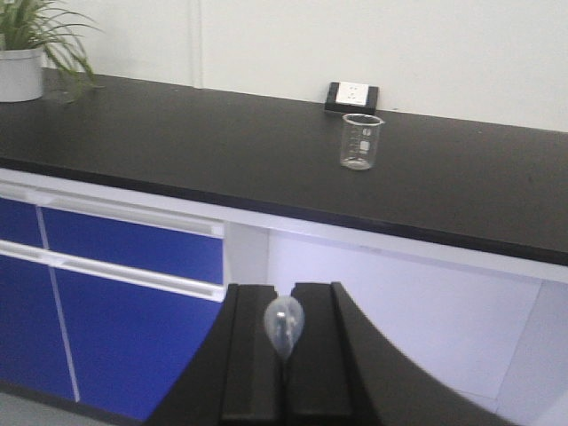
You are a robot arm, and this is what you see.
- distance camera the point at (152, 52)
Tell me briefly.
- Looks like 4.7 feet.
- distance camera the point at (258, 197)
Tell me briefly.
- Looks like 2.4 feet.
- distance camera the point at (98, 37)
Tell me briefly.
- Looks like 4.8 feet.
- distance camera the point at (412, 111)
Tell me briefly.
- Looks like 4.3 feet.
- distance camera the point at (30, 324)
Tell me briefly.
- Looks like 3.4 feet.
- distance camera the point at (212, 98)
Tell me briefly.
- Looks like 4.4 feet.
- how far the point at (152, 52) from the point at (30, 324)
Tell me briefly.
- Somewhere around 2.9 feet.
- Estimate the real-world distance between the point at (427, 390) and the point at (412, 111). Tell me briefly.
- About 4.4 feet apart.
